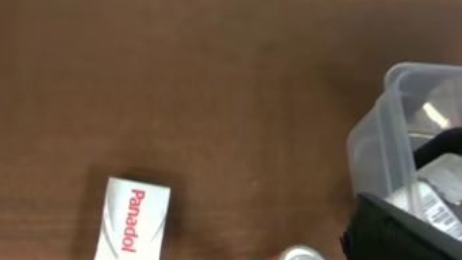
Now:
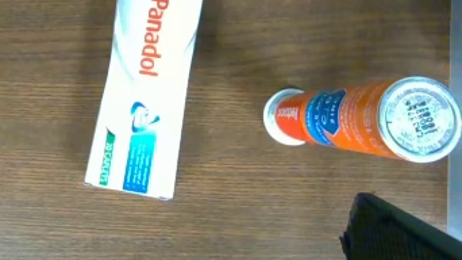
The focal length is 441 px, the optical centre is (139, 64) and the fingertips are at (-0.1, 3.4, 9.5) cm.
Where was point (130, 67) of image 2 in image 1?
[114, 244]
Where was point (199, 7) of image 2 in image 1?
[167, 198]
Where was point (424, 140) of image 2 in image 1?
out of view
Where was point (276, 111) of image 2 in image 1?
out of view
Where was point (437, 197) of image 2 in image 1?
out of view
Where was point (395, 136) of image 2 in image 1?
out of view
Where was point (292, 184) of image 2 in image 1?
out of view
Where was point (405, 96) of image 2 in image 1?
[294, 259]
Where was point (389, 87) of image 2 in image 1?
[284, 253]
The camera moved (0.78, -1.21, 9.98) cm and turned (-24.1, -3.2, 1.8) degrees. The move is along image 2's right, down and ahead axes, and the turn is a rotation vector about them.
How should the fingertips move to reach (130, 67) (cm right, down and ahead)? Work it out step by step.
In image 1: (114, 244)
Lens distortion: small, but there's too little parallax to triangulate reliably
Estimated depth ≈ 25.6 cm
Right of the camera = (x - centre x) * depth / focal length = (130 - 139) * 25.6 / 441 = -0.5 cm
Down from the camera = (y - centre y) * depth / focal length = (67 - 64) * 25.6 / 441 = 0.2 cm
From the fingertips = (right, down, depth) - fingertips = (-0.5, 0.2, 25.6) - (-0.1, 3.4, 9.5) = (-0.4, -3.2, 16.1) cm
Would the fingertips close on that exact spot? no
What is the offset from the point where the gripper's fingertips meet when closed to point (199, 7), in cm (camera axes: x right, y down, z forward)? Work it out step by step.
In image 1: (167, 198)
Lens distortion: small
Corrected for the turn = (167, 198) rotated by (24.1, 3.2, -1.8) degrees = (192, 7)
Shift in x = 192 - 199 = -7 px, too small to triangulate
Estimated depth ≈ 26.1 cm
Right of the camera = (x - centre x) * depth / focal length = (199 - 139) * 26.1 / 441 = 3.6 cm
Down from the camera = (y - centre y) * depth / focal length = (7 - 64) * 26.1 / 441 = -3.4 cm
From the fingertips = (right, down, depth) - fingertips = (3.6, -3.4, 26.1) - (-0.1, 3.4, 9.5) = (3.7, -6.8, 16.6) cm
Would the fingertips close on that exact spot? no
